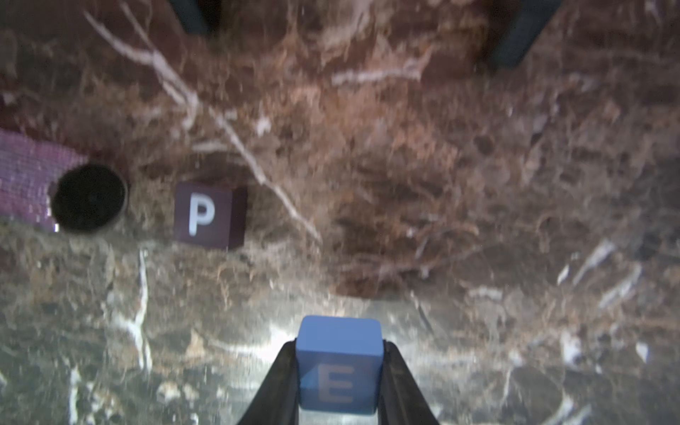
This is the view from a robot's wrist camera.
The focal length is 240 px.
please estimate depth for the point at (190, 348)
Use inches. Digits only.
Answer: 5.7
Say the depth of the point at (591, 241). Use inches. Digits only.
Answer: 4.4
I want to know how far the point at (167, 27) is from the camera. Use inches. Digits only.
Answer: 4.9
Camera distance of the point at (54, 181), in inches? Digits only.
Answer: 4.2
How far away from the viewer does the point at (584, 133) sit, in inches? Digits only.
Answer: 4.2
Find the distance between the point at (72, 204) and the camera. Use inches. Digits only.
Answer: 4.5
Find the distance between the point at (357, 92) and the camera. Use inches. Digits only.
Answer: 4.6
